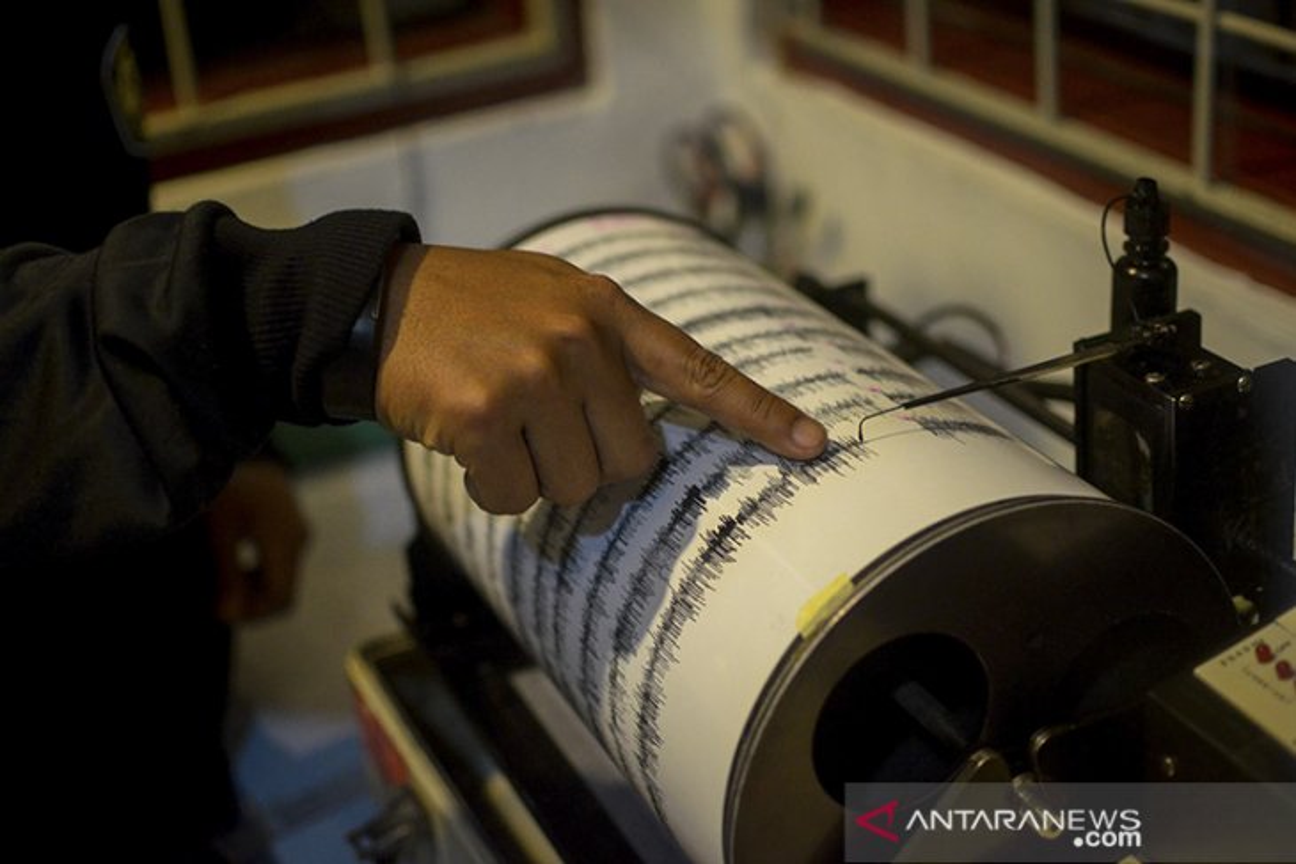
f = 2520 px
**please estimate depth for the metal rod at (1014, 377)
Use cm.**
Around 91.3 centimeters

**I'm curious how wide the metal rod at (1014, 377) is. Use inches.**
Around 0.1 inches

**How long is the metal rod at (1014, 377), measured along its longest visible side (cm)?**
Around 11.0 centimeters

